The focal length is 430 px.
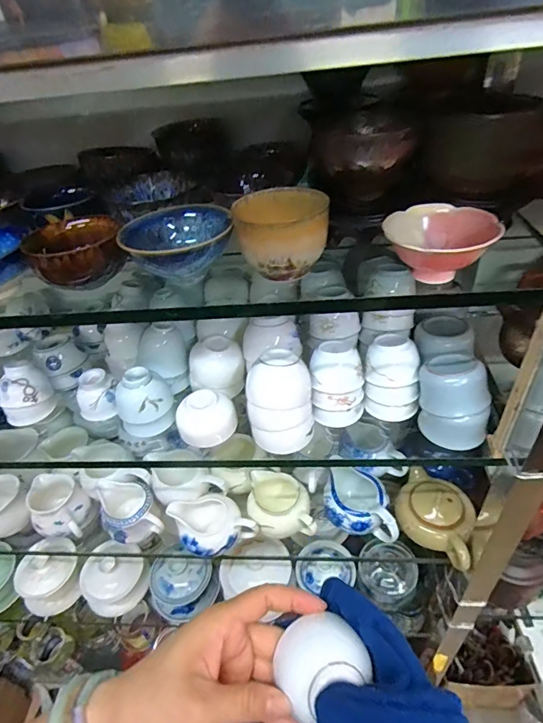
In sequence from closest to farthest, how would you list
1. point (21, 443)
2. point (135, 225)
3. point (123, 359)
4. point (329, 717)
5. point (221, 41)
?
point (221, 41) < point (329, 717) < point (135, 225) < point (123, 359) < point (21, 443)

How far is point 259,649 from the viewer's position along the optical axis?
0.294 metres

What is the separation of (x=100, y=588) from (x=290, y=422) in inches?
17.74

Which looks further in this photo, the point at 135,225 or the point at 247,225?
the point at 135,225

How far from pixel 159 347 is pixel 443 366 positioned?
0.298 meters

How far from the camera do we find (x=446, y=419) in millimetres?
403

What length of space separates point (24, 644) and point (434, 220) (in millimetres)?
1163

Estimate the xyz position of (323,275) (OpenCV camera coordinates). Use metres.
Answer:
(0.059, -0.097, 0.481)

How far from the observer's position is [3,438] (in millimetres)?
633

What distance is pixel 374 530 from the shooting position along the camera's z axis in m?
0.536

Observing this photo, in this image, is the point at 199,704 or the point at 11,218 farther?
the point at 11,218

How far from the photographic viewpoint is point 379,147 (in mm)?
290

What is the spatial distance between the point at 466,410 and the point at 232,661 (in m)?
0.276

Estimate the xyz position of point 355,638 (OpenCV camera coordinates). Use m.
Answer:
(0.056, 0.184, 0.283)

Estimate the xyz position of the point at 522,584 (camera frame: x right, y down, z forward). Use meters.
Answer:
(0.335, 0.299, 0.569)

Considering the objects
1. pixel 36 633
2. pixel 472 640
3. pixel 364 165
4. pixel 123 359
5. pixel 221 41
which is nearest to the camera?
pixel 221 41

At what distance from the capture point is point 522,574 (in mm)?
562

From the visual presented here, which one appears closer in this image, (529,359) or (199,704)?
(199,704)

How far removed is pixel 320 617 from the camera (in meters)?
0.298

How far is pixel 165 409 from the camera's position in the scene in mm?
450

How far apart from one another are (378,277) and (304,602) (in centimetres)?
30.2

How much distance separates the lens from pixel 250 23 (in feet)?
0.511
